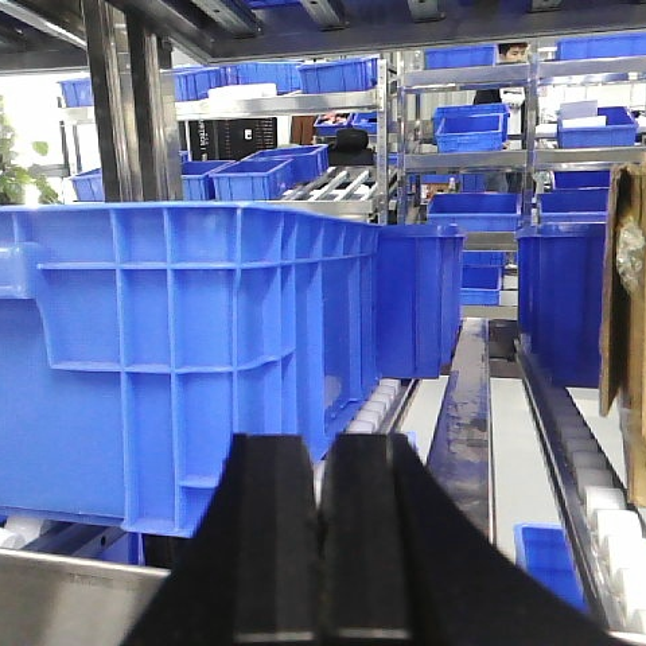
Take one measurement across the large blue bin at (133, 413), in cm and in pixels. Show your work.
Actual size ≈ 16.7 cm
Endpoints: (133, 203), (133, 529)
Apparent size = 529 - 203 = 326 px
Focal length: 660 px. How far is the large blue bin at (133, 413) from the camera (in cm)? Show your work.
Distance = focal length × actual size / apparent size = 660 × 16.7 / 326 = 33.8 cm
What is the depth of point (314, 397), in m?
0.444
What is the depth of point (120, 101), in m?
0.944
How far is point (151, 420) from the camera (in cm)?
34.3
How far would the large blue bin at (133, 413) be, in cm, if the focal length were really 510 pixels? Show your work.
Distance = focal length × actual size / apparent size = 510 × 16.7 / 326 = 26.1 cm
